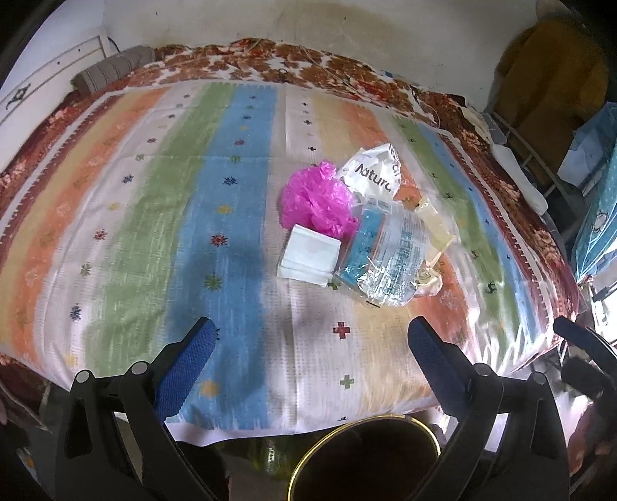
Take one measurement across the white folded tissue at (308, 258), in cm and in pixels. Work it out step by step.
Physical size ≈ 6.1 cm
Edges: (301, 281), (318, 233)
Size in pixels = √((318 - 301)² + (281 - 233)²) = 51 px
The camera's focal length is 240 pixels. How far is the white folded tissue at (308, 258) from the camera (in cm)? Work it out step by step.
Depth = focal length × physical size / size in pixels = 240 × 6.1 / 51 = 28.7 cm
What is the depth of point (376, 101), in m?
0.740
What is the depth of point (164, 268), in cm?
24.9
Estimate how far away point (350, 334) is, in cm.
25.9
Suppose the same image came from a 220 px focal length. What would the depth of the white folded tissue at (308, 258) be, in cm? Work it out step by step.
Depth = focal length × physical size / size in pixels = 220 × 6.1 / 51 = 26.3 cm
